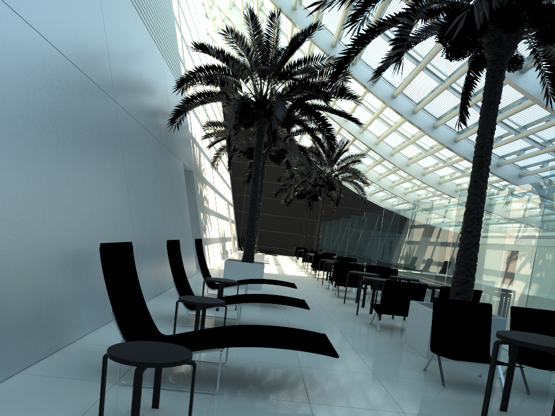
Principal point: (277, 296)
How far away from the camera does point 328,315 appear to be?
901 centimetres

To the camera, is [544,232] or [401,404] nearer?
[401,404]

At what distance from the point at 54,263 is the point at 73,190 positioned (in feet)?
3.77

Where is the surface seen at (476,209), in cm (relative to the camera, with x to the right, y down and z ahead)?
(276, -120, 654)

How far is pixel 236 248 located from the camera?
34.1 metres

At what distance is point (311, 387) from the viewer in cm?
447

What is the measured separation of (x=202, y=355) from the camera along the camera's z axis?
5154 mm

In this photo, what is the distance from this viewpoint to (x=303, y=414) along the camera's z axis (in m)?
3.75

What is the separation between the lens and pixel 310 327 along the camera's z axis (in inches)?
296

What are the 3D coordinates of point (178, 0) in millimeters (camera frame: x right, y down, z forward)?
(-3485, -10365, 16559)

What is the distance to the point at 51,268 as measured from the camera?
4.73 meters

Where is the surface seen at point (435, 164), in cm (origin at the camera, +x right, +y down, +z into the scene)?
(755, -629, 2258)

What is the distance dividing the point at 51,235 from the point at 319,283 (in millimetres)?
11726

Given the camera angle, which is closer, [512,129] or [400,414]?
[400,414]

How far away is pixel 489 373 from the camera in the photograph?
13.1 feet

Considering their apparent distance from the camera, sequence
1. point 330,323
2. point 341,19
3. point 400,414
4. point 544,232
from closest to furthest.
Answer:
point 400,414 → point 544,232 → point 330,323 → point 341,19

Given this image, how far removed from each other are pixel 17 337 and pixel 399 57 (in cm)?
476

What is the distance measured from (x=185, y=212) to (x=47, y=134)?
27.2 feet

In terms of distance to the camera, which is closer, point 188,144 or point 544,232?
point 544,232

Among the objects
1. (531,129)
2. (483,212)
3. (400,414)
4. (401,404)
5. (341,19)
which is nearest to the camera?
(400,414)

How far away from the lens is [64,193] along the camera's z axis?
524cm

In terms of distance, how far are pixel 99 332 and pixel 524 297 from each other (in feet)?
20.0

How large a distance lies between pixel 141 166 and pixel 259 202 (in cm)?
924
